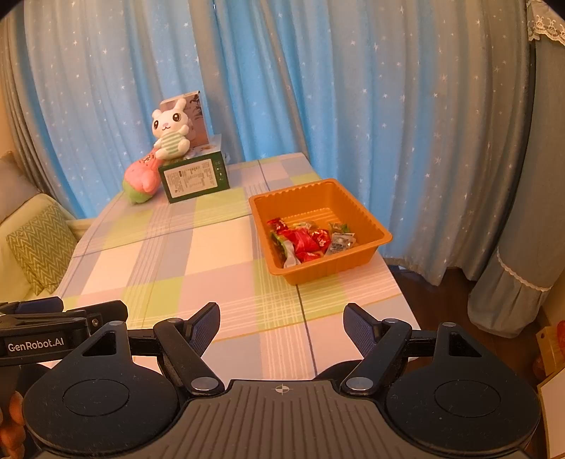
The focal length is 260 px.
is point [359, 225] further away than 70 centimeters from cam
no
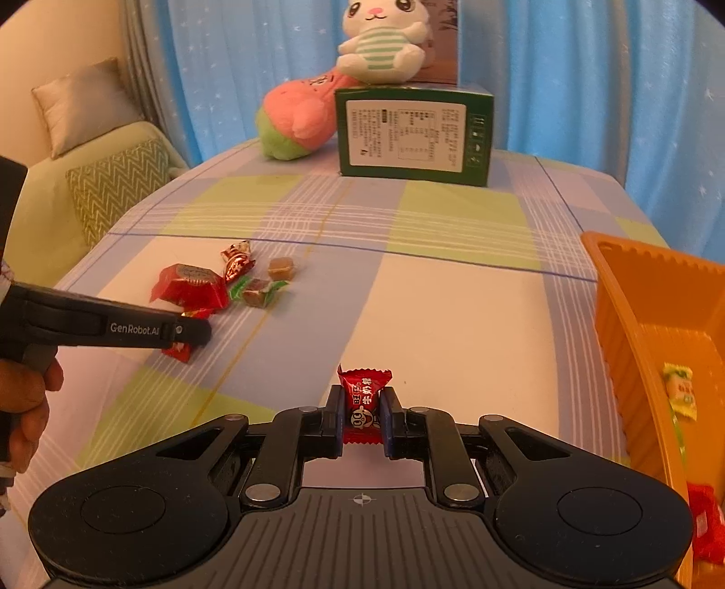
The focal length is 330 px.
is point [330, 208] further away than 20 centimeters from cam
yes
